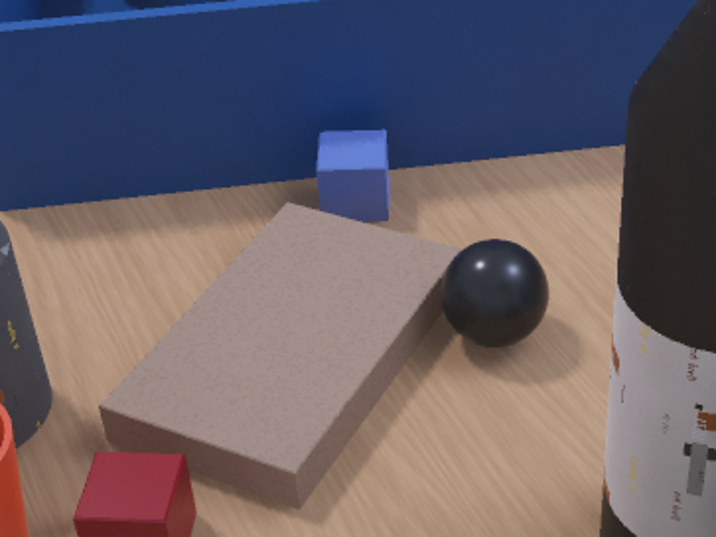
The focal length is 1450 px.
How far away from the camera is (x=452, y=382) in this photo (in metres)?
0.750

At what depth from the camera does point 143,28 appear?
2.715 ft

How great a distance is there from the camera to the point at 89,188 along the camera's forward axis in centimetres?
89.0

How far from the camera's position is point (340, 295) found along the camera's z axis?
0.770 metres

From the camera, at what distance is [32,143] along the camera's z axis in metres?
0.866

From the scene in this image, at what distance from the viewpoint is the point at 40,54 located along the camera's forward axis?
831 mm

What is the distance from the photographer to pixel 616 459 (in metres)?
0.602
